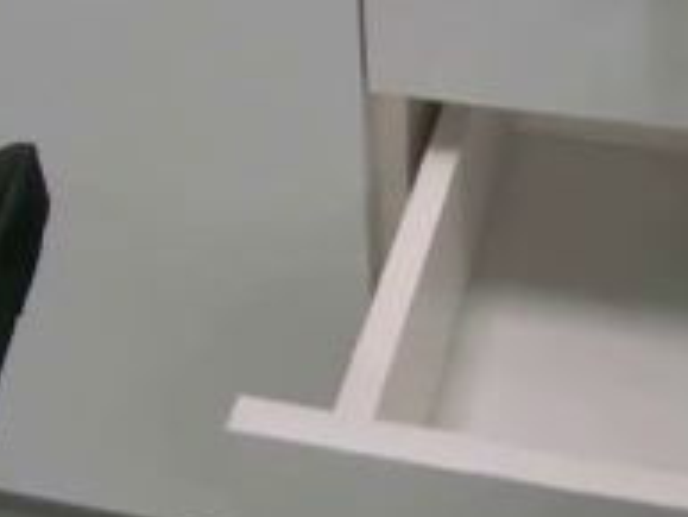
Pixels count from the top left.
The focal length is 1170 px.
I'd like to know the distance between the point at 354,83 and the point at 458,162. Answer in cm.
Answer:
Estimated: 7.0 cm.
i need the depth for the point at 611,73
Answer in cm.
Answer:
About 56.5 cm from the camera.
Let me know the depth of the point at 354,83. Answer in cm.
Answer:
Roughly 60.7 cm from the viewpoint.
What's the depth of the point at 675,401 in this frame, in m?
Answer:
The depth is 0.669 m.
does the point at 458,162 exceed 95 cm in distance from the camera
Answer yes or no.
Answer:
No
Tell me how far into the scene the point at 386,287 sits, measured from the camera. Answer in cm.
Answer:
Looks like 56.1 cm.
